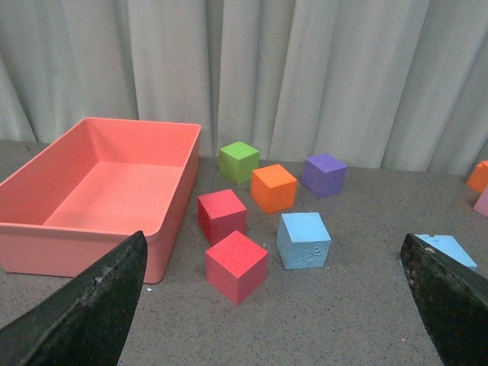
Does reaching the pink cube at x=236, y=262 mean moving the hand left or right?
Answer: left
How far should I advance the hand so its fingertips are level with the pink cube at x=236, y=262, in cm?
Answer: 20.4 centimeters
